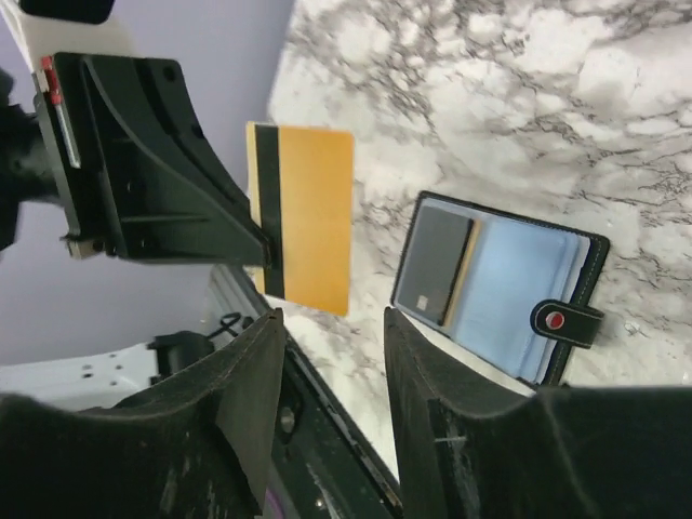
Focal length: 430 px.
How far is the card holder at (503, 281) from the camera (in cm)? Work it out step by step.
Physical size ≈ 10.0 cm
Edge pixels: (483, 358), (519, 216)
Apparent size = √((519 − 483)² + (358 − 216)²) = 146 px
Depth = focal length × physical size ÷ apparent size = 430 × 10.0 ÷ 146 = 29.5 cm
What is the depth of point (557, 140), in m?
0.272
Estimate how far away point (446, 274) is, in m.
0.325
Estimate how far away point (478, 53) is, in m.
0.329
